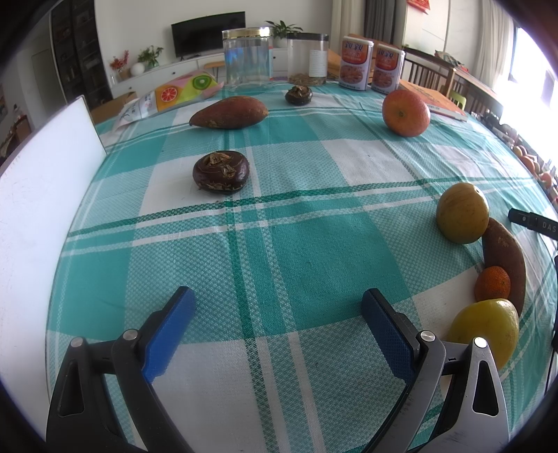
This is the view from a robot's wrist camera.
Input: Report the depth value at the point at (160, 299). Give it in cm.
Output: 11.1
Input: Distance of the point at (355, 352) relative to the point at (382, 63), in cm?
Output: 51.4
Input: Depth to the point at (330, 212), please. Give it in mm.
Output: 150
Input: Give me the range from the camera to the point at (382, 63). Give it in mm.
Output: 317
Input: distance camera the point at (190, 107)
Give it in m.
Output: 0.291
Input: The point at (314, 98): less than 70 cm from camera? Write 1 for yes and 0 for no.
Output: 1
